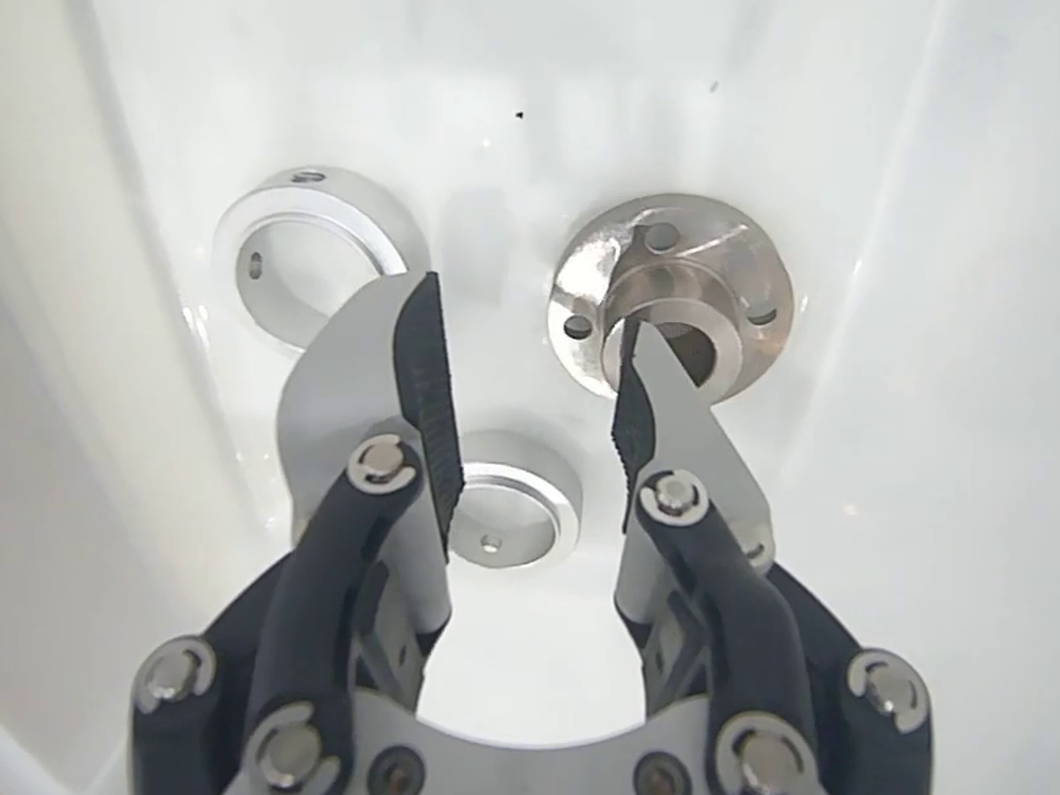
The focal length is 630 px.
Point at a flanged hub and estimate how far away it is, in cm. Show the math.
Pixel: (704, 259)
Edges: (551, 288), (794, 304)
Size in the image = √((794 - 551)² + (304 - 288)²) = 244 px
Real size ≈ 5.5 cm
Depth = focal length · real size / size in the image = 630 · 5.5 / 244 = 14.2 cm
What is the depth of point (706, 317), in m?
0.135
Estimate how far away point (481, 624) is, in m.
0.241
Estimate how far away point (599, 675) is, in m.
0.253
